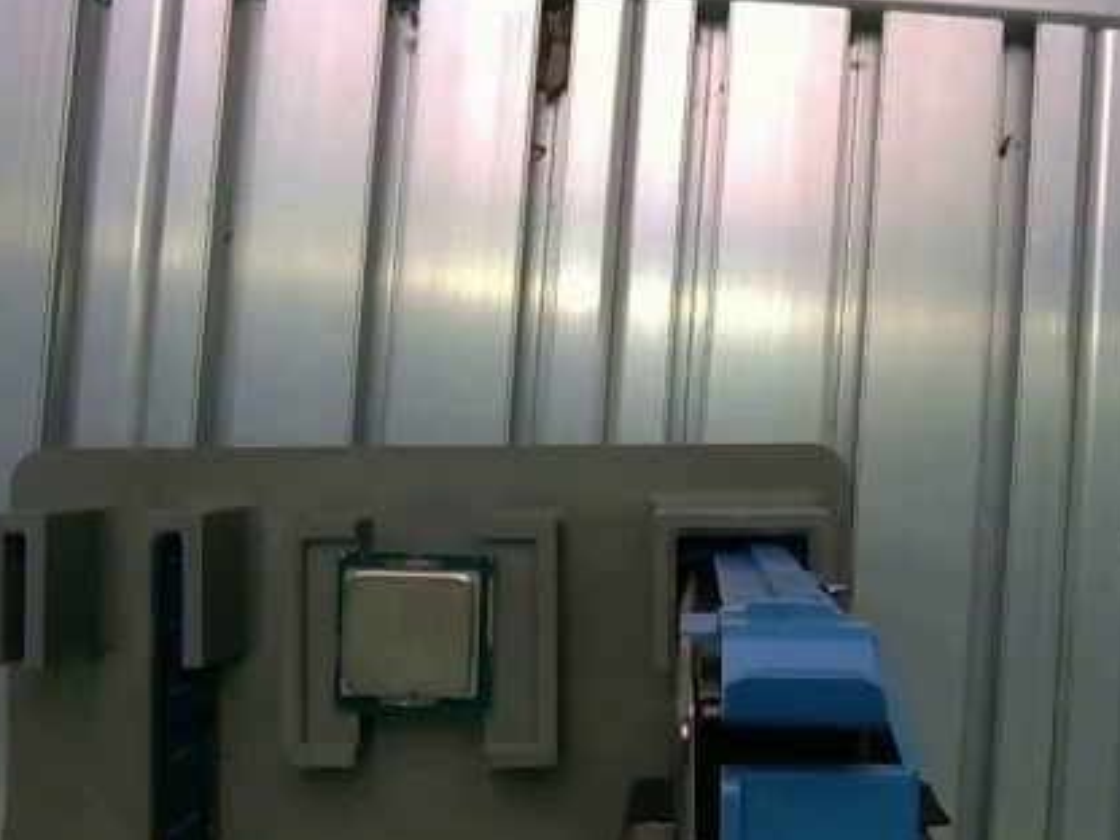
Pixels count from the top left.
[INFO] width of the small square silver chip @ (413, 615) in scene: 1.3 inches.
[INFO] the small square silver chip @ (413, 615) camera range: 9.8 inches.
